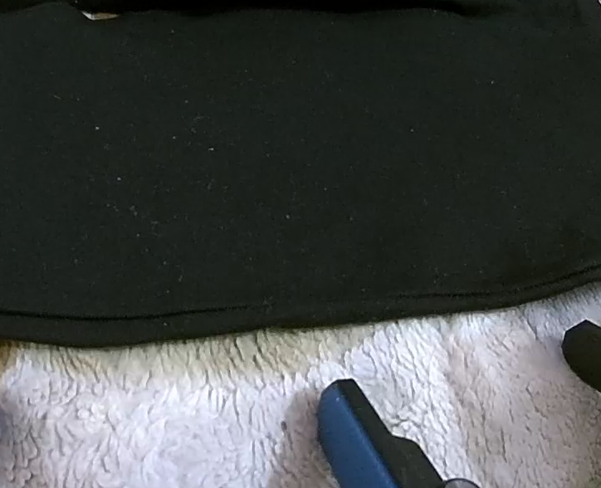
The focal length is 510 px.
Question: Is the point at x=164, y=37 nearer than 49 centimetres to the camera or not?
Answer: yep

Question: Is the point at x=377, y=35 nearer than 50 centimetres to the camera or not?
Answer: yep

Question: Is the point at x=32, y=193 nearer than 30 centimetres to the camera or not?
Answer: yep

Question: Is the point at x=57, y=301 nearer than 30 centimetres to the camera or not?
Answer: yep

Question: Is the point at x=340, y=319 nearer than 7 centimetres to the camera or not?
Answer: nope

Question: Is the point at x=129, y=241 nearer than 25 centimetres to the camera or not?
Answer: yep

